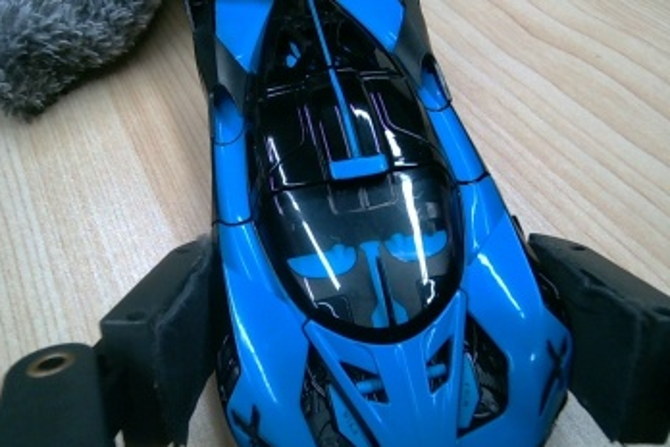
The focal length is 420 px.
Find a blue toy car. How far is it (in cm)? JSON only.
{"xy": [393, 355], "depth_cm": 6.9}
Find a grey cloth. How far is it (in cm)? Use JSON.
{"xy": [16, 49], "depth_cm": 12.1}
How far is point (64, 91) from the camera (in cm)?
14.3
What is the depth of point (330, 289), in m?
0.074
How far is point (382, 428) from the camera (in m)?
0.067
